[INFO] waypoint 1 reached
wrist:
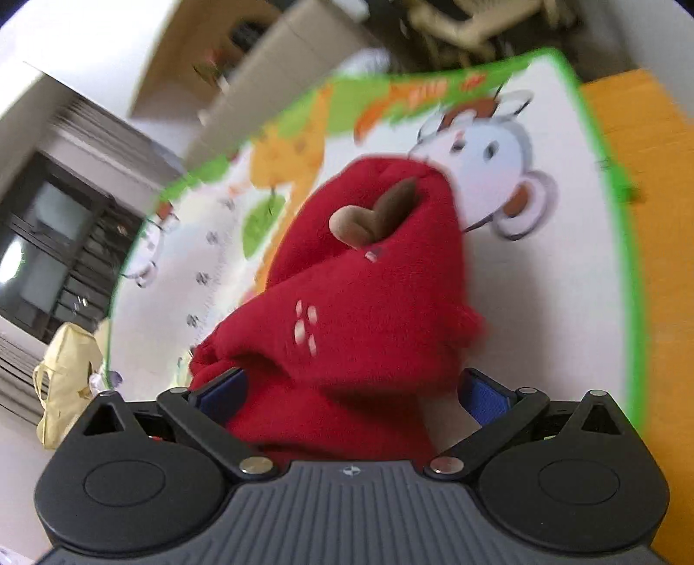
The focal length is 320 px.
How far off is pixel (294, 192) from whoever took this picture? Maybe 64.7 centimetres.
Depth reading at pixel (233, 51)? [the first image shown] Roughly 143.8 centimetres from the viewpoint.
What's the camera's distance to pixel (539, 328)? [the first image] Its depth is about 18.4 centimetres.
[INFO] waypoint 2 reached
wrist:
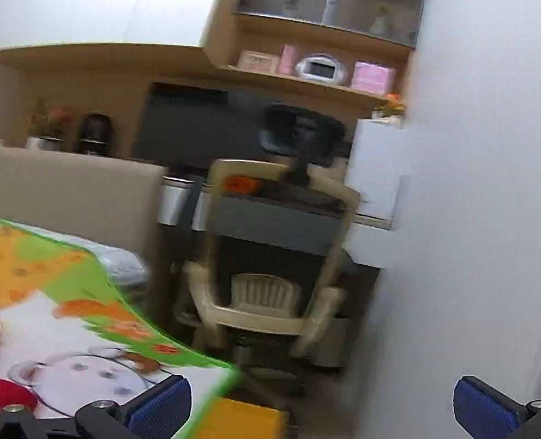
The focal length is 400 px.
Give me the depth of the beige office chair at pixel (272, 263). The beige office chair at pixel (272, 263) sits about 124.3 centimetres away.
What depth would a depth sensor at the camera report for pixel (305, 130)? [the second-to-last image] It's 69.2 centimetres away.
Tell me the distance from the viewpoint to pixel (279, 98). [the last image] Depth: 195.0 centimetres.
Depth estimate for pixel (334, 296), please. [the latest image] It's 123.0 centimetres away.
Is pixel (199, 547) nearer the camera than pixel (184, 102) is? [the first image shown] Yes.
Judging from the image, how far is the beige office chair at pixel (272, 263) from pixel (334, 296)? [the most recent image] About 21.6 centimetres, straight-line.
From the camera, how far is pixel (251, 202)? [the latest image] About 118.8 centimetres from the camera.
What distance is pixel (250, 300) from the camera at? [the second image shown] That's 121.1 centimetres.
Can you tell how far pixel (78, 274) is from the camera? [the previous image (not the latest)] 200.5 centimetres from the camera.
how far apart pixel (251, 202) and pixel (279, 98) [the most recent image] Around 94.1 centimetres.
